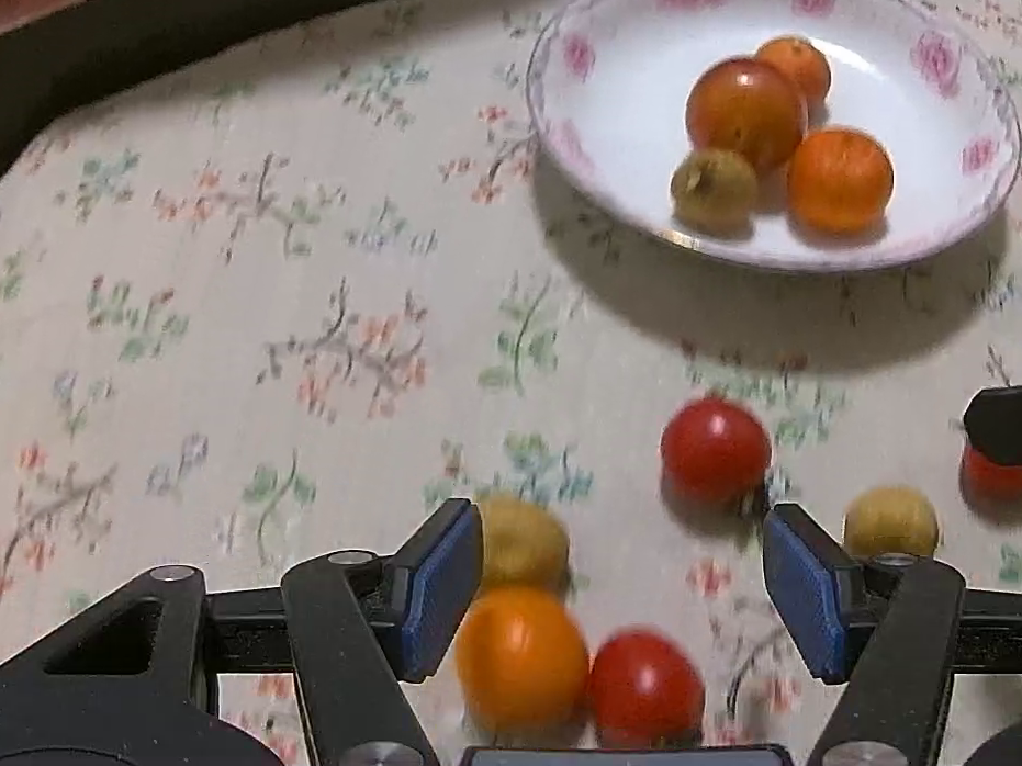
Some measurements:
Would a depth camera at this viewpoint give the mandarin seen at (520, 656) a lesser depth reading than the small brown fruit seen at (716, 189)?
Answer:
yes
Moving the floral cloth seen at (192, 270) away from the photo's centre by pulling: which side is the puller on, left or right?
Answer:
left
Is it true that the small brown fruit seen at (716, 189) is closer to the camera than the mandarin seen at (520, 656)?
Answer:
no
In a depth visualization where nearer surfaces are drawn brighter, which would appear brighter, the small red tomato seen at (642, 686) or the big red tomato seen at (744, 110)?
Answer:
the small red tomato
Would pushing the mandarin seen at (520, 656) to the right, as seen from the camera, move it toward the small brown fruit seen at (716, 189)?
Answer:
yes
